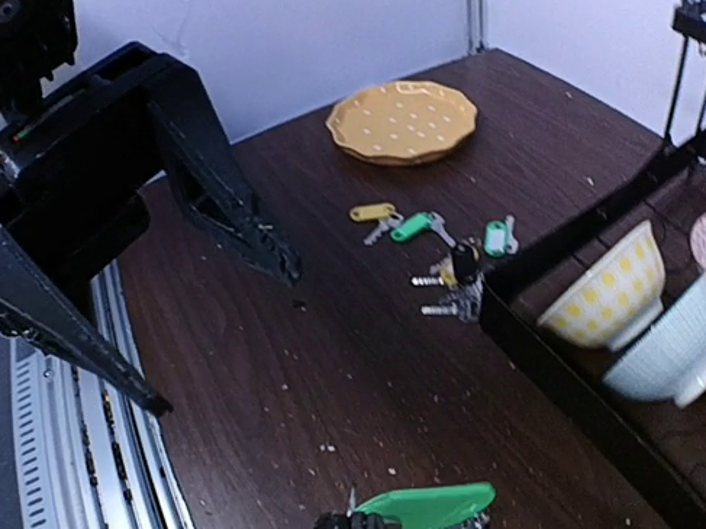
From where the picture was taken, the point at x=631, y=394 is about 30 centimetres away.
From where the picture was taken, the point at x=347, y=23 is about 72 centimetres away.
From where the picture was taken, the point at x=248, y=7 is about 63 centimetres away.
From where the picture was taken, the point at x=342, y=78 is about 78 centimetres away.
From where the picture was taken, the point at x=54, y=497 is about 34 centimetres away.
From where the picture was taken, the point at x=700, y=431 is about 30 centimetres away.
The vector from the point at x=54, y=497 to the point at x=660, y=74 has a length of 84 centimetres.
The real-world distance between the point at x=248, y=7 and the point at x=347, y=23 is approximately 17 centimetres.
